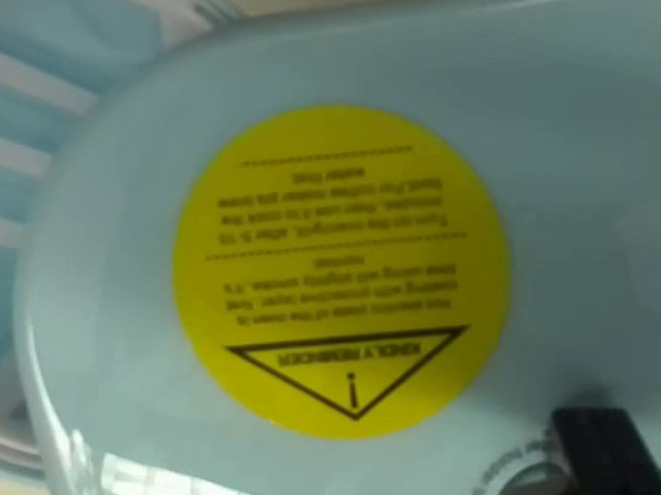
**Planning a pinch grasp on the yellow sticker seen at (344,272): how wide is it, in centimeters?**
Probably around 6.4 centimeters.

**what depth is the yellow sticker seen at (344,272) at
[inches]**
The depth is 6.5 inches.

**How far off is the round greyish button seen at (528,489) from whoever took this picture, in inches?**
Around 6.8 inches.

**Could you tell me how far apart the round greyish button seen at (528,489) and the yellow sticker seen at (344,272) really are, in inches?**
Approximately 2.2 inches.

